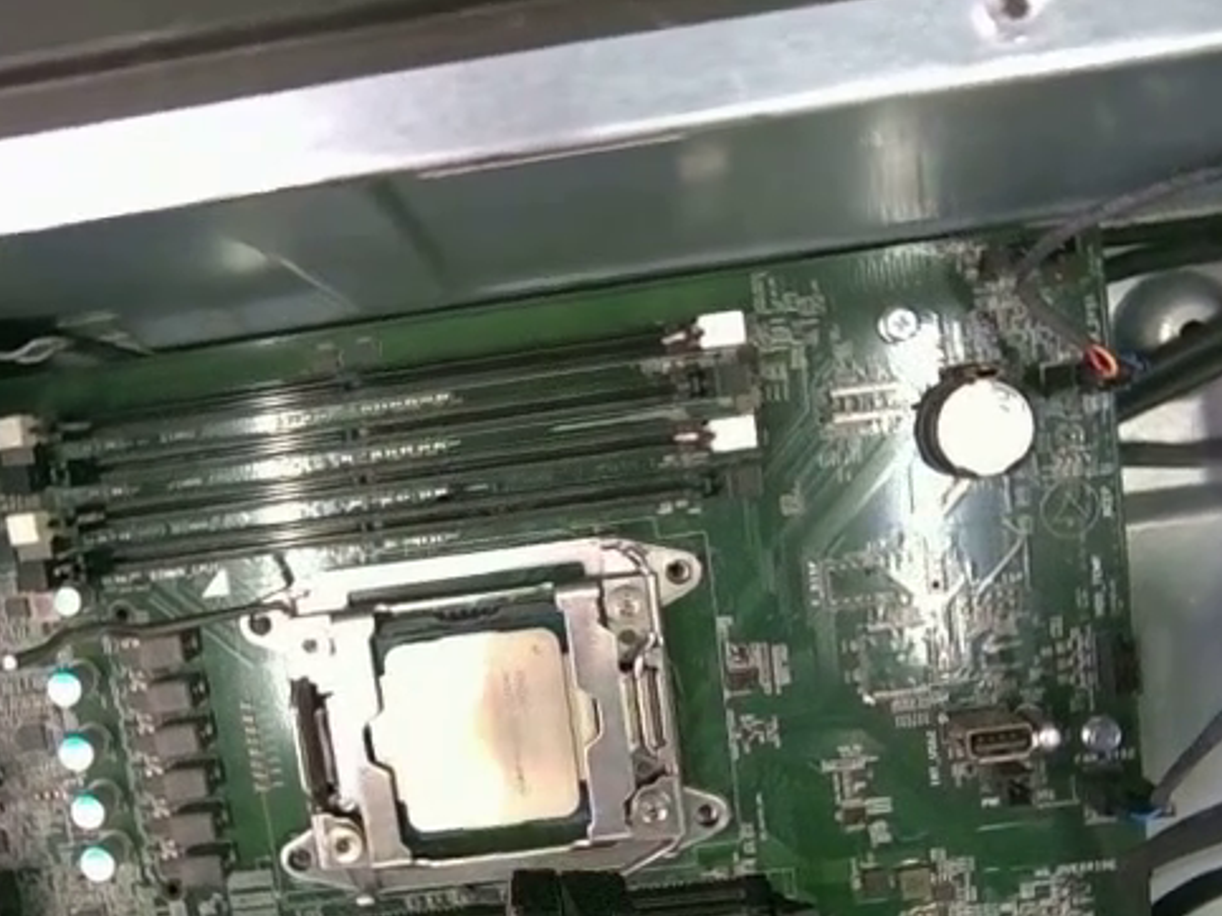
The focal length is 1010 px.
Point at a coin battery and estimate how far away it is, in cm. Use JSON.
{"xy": [977, 423], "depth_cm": 21.0}
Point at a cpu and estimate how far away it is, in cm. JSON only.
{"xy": [481, 724], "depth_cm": 22.0}
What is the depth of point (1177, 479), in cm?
22.9
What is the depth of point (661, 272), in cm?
20.5
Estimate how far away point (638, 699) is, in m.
0.220
